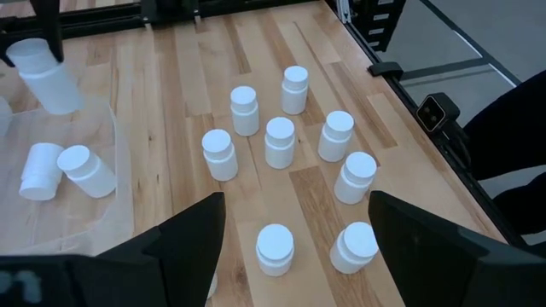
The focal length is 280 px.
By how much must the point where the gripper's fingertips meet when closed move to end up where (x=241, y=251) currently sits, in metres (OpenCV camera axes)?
(-0.051, 0.097, 0.224)

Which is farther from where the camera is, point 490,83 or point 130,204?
point 490,83

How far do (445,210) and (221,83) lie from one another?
1.335ft

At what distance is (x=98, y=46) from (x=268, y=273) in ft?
1.865

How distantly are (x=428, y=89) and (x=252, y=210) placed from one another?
5.610 feet

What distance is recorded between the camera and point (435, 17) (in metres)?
2.149

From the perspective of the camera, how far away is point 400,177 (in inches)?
15.46

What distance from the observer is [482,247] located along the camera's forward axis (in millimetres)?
61

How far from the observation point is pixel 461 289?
61mm

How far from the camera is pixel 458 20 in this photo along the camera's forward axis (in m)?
2.127

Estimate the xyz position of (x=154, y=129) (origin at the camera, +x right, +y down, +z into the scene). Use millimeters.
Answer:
(-192, -44, 441)

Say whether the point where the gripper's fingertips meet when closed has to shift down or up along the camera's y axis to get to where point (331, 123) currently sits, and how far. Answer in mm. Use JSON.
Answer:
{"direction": "up", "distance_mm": 62}

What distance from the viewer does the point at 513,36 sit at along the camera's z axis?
2007mm

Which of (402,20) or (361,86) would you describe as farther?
(402,20)

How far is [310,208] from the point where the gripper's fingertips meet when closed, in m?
0.264

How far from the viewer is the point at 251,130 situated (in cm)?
42.5

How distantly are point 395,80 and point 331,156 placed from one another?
0.747 feet

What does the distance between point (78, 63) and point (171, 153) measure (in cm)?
31.3

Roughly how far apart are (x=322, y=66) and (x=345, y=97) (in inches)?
3.49

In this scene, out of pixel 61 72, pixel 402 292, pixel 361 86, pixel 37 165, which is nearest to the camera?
pixel 402 292

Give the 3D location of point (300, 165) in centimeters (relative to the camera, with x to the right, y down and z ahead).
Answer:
(3.8, 1.3, 40.4)

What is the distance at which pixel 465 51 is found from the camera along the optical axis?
190.2cm

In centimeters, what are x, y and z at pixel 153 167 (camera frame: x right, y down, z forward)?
(-17.7, 1.6, 40.1)

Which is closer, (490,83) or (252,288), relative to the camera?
(252,288)

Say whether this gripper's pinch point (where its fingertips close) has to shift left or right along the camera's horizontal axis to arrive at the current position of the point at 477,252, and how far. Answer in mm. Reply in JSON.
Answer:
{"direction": "right", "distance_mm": 34}

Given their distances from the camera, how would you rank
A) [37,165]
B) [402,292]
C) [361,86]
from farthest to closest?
1. [361,86]
2. [37,165]
3. [402,292]

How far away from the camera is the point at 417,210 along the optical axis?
3.41 inches
